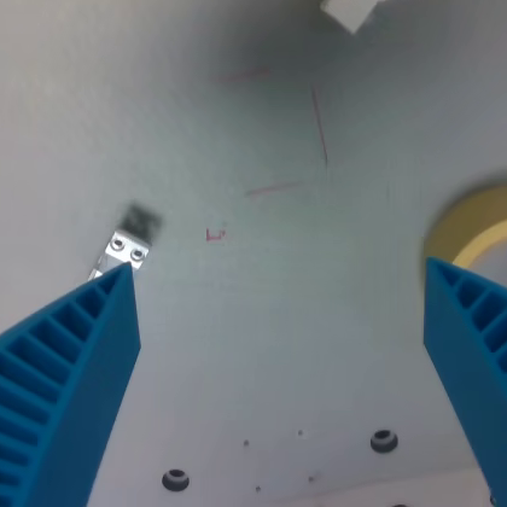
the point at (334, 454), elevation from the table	0.0 cm
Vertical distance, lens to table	39.5 cm
